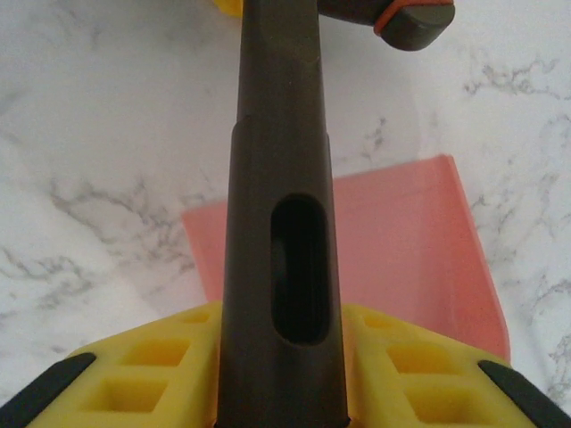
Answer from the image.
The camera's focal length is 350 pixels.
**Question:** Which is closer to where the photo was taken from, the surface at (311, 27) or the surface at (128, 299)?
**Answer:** Pretty sure it's the surface at (311, 27).

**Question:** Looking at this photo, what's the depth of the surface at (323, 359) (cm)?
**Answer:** Maybe 6.9 cm.

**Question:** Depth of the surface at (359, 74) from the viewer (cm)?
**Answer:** The depth is 16.6 cm.

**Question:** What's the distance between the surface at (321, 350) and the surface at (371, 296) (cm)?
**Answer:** Just about 12.4 cm.

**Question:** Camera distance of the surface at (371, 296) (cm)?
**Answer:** Roughly 18.6 cm.

